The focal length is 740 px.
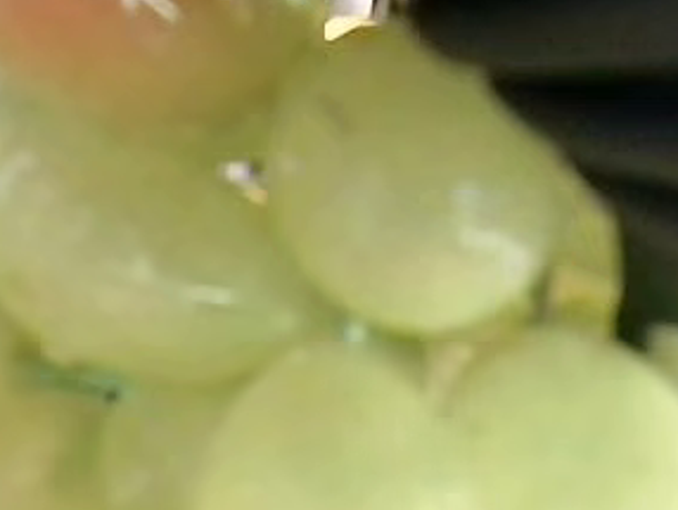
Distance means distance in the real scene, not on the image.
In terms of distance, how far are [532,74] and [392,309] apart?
0.026 meters

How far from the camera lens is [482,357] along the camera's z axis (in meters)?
0.090

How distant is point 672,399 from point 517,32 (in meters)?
0.044

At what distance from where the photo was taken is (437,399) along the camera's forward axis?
86mm

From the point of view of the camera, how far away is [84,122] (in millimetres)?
82

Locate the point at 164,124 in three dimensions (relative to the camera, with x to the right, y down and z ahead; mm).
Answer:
(-19, -14, 82)

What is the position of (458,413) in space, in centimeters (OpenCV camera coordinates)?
(1.4, 1.9, 8.8)

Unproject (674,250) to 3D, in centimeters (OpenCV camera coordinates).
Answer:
(3.2, 0.0, 7.9)

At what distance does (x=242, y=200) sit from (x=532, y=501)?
0.046 meters

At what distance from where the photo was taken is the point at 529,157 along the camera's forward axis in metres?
0.079

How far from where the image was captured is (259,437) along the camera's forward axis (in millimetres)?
84

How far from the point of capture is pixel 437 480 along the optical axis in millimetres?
78

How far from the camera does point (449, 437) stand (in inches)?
3.27

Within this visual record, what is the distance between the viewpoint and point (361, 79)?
7.8 centimetres

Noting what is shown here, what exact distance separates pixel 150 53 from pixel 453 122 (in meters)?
0.031

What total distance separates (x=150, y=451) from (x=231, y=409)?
1.2 centimetres

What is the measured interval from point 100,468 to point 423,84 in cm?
5.9

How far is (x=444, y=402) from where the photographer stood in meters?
0.087
